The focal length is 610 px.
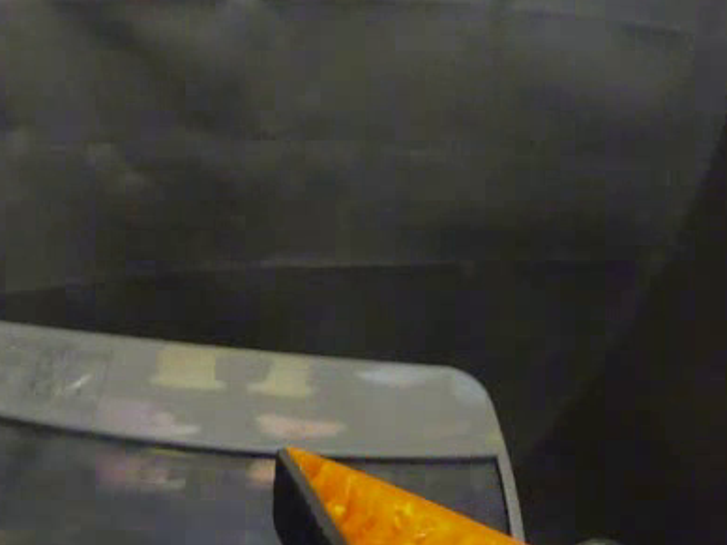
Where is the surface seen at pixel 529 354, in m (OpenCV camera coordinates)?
(0.276, 0.152, 0.967)

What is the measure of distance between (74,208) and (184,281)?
179mm

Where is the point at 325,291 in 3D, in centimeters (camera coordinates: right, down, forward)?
(-5.0, 2.9, 82.5)

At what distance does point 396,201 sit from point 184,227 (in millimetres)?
270

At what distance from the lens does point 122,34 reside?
1.890 ft

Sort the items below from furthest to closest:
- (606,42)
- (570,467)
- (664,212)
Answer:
(570,467) → (664,212) → (606,42)

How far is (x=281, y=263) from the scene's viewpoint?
0.786m

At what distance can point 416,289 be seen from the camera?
860 mm

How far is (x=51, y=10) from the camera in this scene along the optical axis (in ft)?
1.730

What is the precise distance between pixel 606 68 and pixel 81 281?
0.758 metres

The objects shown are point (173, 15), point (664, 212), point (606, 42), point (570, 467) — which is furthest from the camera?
point (570, 467)

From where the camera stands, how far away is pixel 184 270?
2.454 feet

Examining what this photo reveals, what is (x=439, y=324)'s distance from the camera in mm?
902

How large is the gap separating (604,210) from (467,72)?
31.7 cm

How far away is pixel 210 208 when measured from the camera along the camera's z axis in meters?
0.722

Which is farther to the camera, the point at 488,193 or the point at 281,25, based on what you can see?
the point at 488,193

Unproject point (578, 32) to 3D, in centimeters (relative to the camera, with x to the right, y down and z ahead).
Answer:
(30.4, -33.0, 71.1)

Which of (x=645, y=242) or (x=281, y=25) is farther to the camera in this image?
(x=645, y=242)

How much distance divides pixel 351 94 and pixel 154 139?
241mm

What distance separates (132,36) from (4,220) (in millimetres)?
287

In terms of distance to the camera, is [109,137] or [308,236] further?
[308,236]

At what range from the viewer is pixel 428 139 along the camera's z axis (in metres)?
0.751

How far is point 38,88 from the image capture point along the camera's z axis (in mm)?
567
